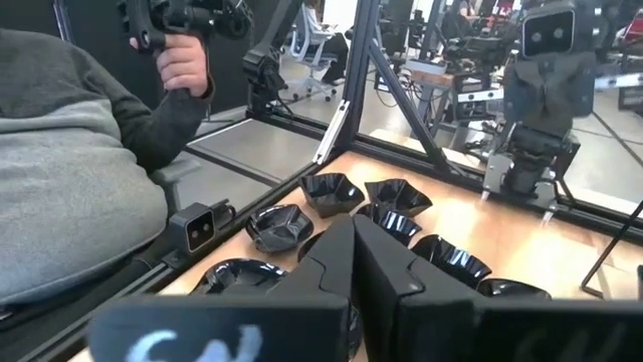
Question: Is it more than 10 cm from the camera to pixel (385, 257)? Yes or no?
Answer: no

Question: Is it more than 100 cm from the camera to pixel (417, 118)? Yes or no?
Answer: no

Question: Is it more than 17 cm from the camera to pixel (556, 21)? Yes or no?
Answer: yes

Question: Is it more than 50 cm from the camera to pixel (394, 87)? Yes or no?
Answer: yes

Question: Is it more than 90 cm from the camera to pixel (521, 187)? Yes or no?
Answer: no

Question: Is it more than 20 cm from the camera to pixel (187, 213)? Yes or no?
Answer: yes

